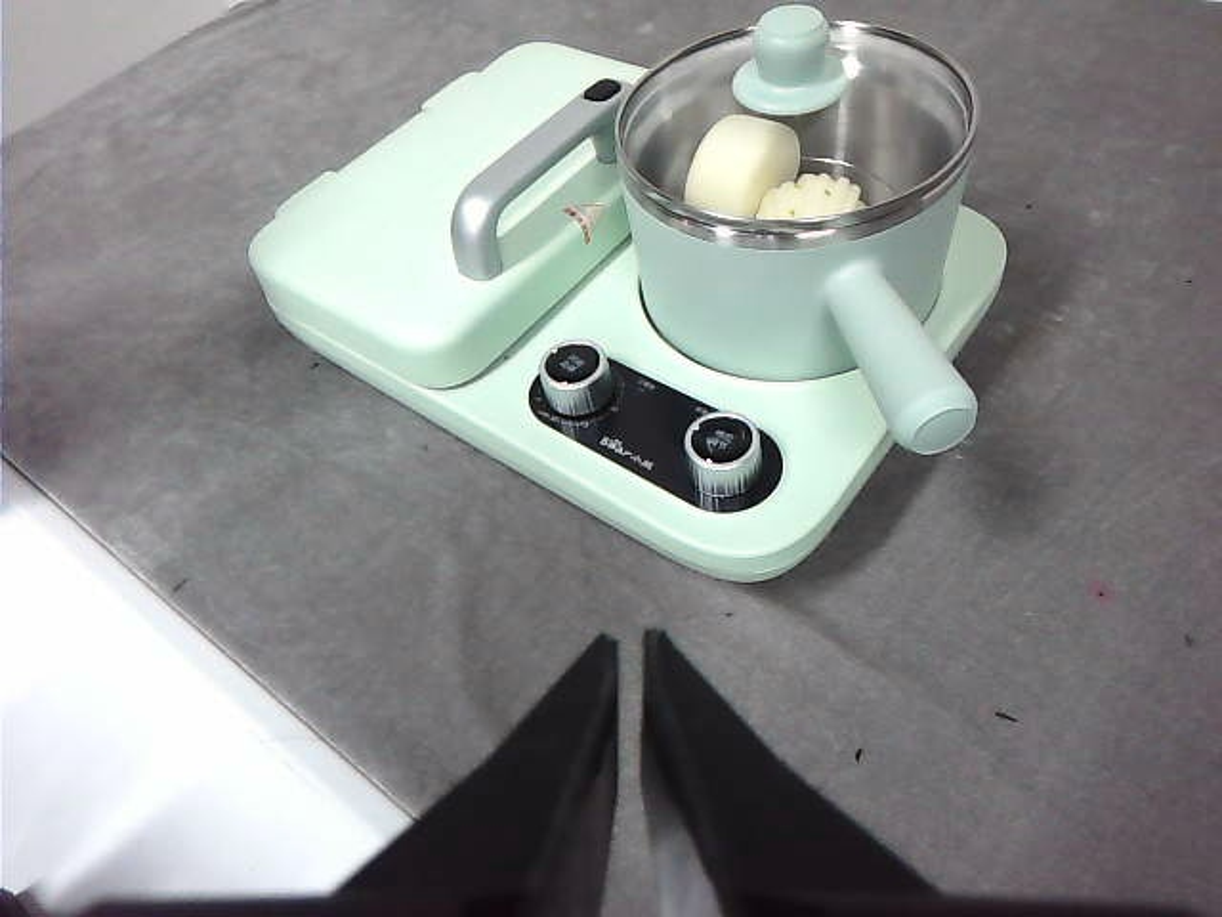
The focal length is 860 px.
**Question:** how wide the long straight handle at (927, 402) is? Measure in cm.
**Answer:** Roughly 2.7 centimetres

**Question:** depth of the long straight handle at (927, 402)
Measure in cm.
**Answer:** Roughly 30.9 centimetres

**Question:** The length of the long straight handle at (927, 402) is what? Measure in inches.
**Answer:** Roughly 3.4 inches

